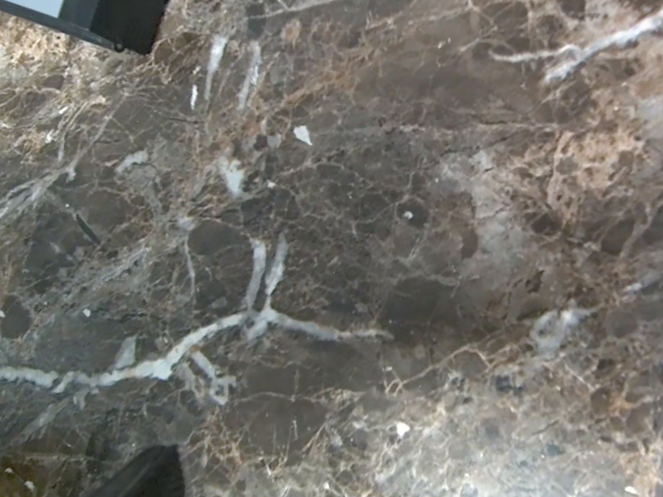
State how much farther from the camera pixel (164,125) is than pixel (485,486). A rough figure will do. Say it as you would aloud.

five centimetres

For the log: distance between pixel (485,486) and pixel (239,129)? A rough figure will do. Say it as you would aloud.

fourteen centimetres

depth of pixel (242,29)
A rough figure will do. Say it as you would aloud.

nineteen centimetres

Looking at this photo, what's the depth of pixel (44,418)? A rough figure will do. Say it as you would aloud.

twenty-three centimetres

Tell me: pixel (239,129) or pixel (468,201), which is nearer the camera?

pixel (468,201)

For this image, determine the depth of pixel (490,113). A rough figure will do. Say it as you would aloud.

fifteen centimetres

